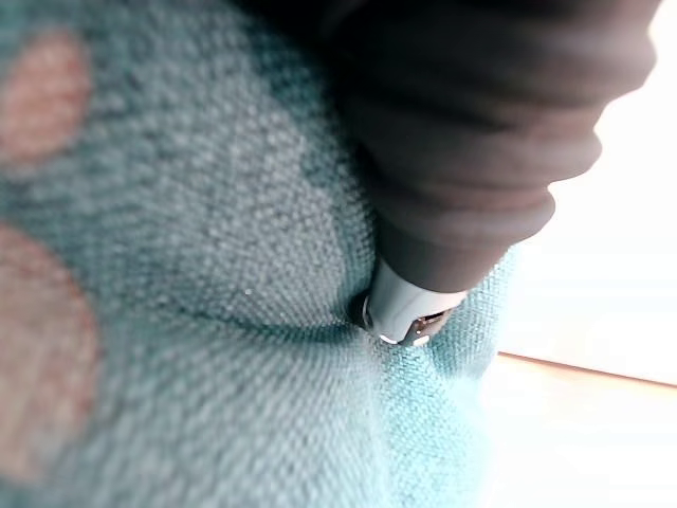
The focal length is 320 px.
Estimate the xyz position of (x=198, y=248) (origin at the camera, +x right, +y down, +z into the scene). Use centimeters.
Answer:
(-3.1, -0.3, 6.6)

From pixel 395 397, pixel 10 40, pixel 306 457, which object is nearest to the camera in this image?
pixel 10 40

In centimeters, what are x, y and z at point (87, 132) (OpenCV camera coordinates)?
(-4.3, -2.1, 5.3)

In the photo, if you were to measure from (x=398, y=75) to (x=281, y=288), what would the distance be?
52mm

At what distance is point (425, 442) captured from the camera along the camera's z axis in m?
0.101

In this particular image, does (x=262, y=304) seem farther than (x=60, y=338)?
Yes

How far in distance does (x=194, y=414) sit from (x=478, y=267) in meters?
0.070

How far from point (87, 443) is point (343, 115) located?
0.258ft

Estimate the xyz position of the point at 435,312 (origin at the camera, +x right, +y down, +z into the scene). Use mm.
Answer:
(22, 13, 79)

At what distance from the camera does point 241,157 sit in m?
0.063

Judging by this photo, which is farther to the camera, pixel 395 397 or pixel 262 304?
pixel 395 397

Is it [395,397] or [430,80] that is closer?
[430,80]

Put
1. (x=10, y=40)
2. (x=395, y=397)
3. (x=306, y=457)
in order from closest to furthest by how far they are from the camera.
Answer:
(x=10, y=40) < (x=306, y=457) < (x=395, y=397)

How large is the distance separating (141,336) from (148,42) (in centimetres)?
5.3

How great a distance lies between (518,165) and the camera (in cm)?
6.3

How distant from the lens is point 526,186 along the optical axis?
67mm

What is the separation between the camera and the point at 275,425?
0.235 ft

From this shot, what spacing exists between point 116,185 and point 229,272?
1.01 inches

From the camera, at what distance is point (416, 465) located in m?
0.097

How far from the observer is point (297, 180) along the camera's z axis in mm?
70

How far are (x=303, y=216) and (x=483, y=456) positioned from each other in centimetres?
10.7

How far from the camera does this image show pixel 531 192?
0.069m

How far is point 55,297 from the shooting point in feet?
0.191
